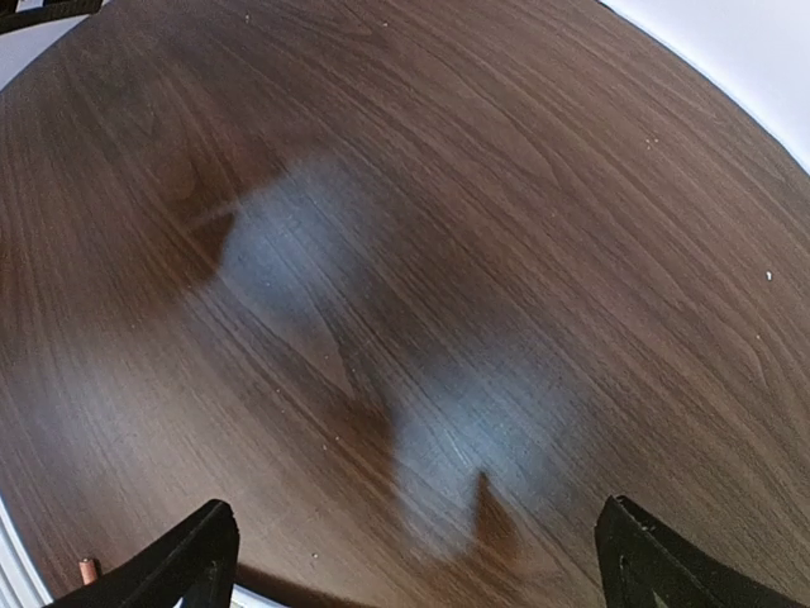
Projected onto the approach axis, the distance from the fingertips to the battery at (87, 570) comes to 3 cm.
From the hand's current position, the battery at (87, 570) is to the left.
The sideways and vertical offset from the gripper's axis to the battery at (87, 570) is 21 cm to the left and 14 cm down.
